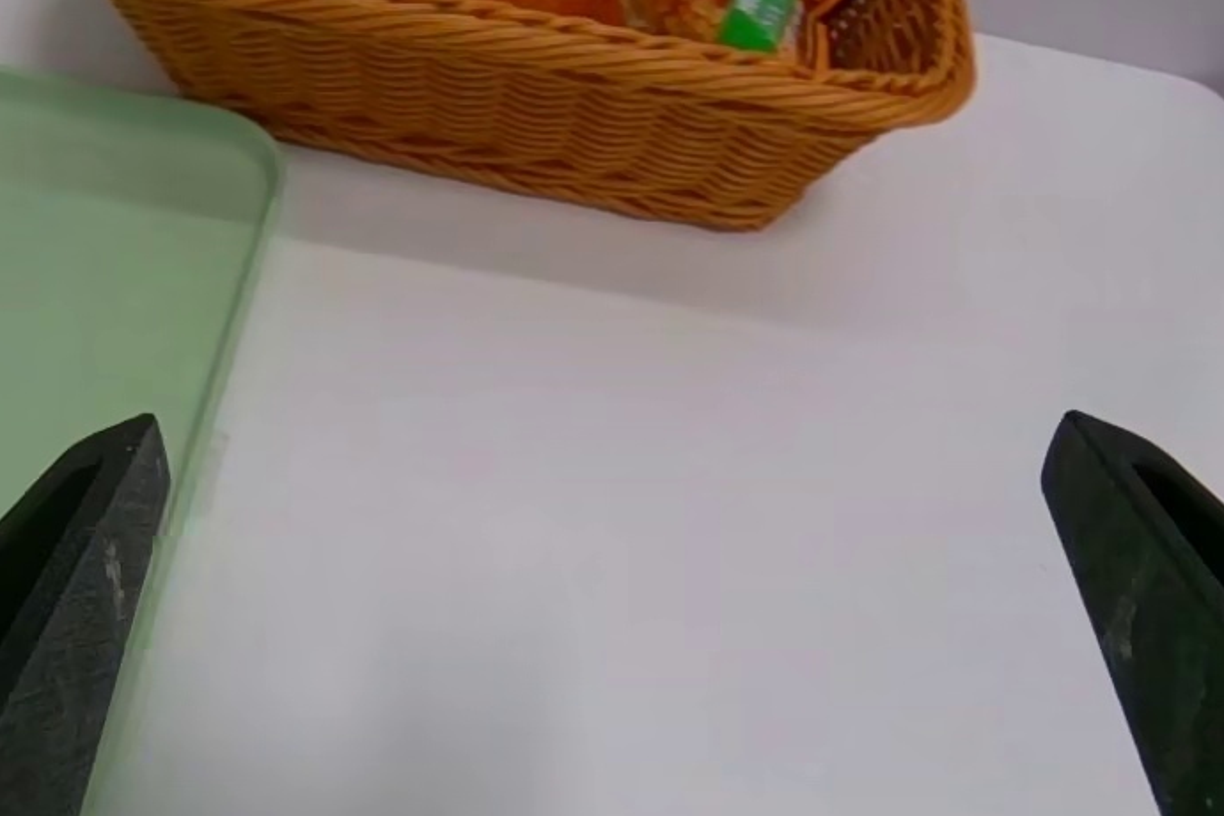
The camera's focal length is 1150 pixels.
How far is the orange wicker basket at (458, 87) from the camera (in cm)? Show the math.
Physical span ~ 26.4 cm
Opposite edges: (144, 41), (971, 41)
Span in the image = 971 - 144 = 827 px
Distance from the camera = focal length * physical span / span in the image = 1150 * 26.4 / 827 = 36.7 cm
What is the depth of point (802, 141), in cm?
36.4
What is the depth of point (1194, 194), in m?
0.483
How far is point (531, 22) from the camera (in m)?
0.334
